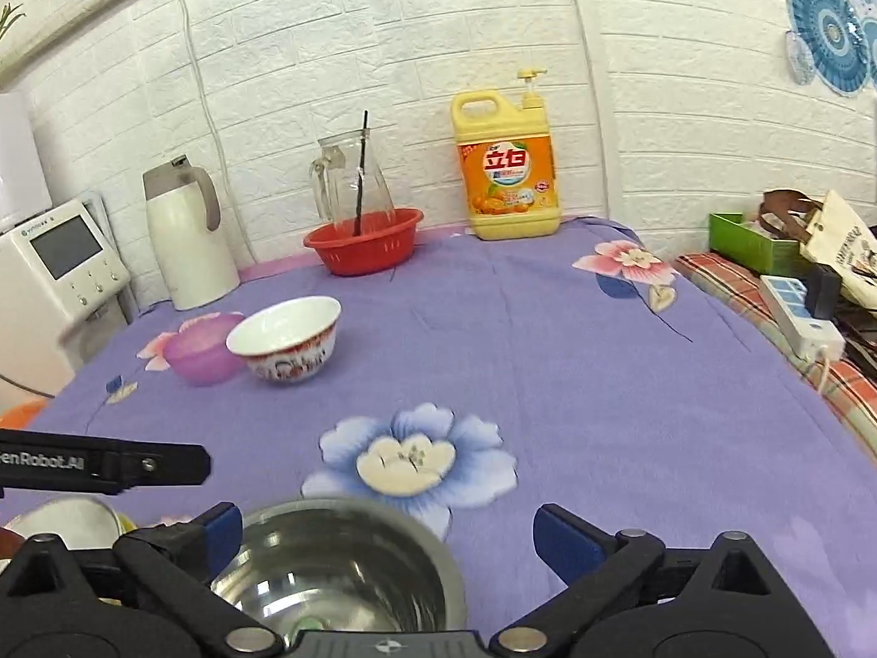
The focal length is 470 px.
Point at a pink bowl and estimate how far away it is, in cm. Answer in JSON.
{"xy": [197, 356], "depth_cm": 43.1}
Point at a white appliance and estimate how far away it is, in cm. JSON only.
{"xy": [32, 305], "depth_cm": 63.3}
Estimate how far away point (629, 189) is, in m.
0.694
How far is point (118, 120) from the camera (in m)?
0.669
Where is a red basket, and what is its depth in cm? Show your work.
Location: (381, 249)
Edges: (319, 255), (415, 233)
Size in the image = sqrt((415 - 319)**2 + (255 - 233)**2) = 98 px
Actual size ~ 14.1 cm
Depth = focal length * actual size / size in the image = 470 * 14.1 / 98 = 67.6 cm
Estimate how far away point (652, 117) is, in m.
0.612
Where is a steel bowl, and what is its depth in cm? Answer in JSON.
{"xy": [315, 563], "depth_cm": 20.7}
